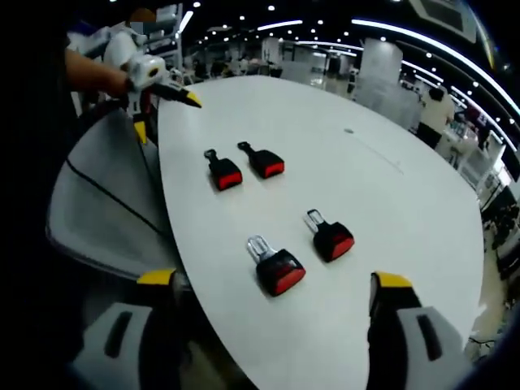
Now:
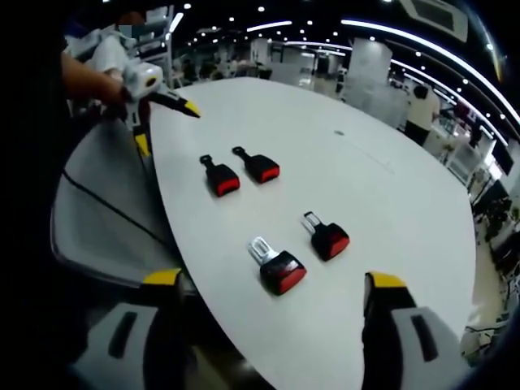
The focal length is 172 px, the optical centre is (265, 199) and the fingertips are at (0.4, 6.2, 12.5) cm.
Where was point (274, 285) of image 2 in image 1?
[270, 286]
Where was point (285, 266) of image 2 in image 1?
[283, 265]
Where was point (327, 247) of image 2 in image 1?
[330, 247]
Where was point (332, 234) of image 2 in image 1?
[336, 234]
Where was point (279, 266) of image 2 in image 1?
[276, 265]
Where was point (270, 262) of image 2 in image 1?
[267, 260]
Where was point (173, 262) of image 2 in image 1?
[170, 255]
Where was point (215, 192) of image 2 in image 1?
[217, 186]
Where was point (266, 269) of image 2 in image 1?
[262, 268]
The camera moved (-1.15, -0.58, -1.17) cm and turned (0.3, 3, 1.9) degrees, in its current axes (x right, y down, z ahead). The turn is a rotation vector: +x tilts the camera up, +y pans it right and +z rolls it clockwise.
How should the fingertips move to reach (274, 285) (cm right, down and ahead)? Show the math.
In image 1: (270, 286)
Lens distortion: small
Corrected for the turn = (270, 286) rotated by (-0.3, -3, -1.9) degrees = (264, 287)
Parallax in x = 264 - 274 = -10 px
Pixels from centre = 264 - 265 = -1 px
Depth = (focal length × move right - pixels from centre × move ahead) / parallax = (172 × (-1.15) - (-1) × (-1.17)) / (-10) = (-197.8 - 1.17) / (-10) = -198.97 / (-10) = 19.9 cm
Right of the camera ≈ 1.1 cm
Down from the camera ≈ 11.0 cm
From the fingertips = (right, down, depth) - fingertips = (1.1, 11.0, 19.9) - (0.4, 6.2, 12.5) = (0.7, 4.8, 7.4) cm
Between the fingers? no
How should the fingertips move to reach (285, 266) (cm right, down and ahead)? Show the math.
In image 1: (283, 265)
Lens distortion: small
Corrected for the turn = (283, 265) rotated by (-0.3, -3, -1.9) degrees = (276, 265)
Parallax in x = 276 - 285 = -9 px, too small to triangulate
Estimated depth ≈ 20.7 cm
Right of the camera ≈ 2.5 cm
Down from the camera ≈ 8.5 cm
From the fingertips = (right, down, depth) - fingertips = (2.5, 8.5, 20.7) - (0.4, 6.2, 12.5) = (2.1, 2.3, 8.2) cm
Between the fingers? no
